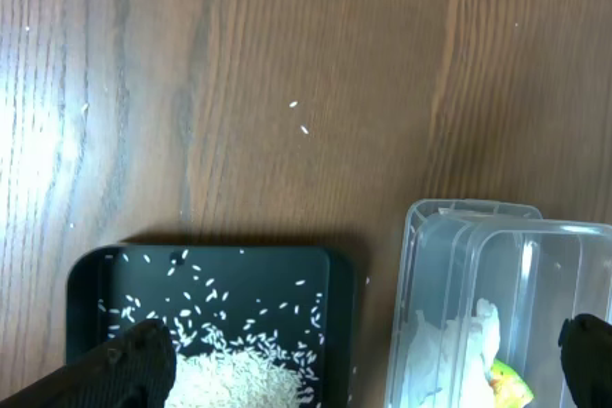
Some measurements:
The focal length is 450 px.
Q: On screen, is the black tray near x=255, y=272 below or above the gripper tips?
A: above
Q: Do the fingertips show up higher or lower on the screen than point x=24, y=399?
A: higher
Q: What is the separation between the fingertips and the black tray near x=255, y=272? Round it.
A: ~0.27 m
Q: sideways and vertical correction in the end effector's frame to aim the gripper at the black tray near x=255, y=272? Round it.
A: 0.08 m left / 0.14 m down
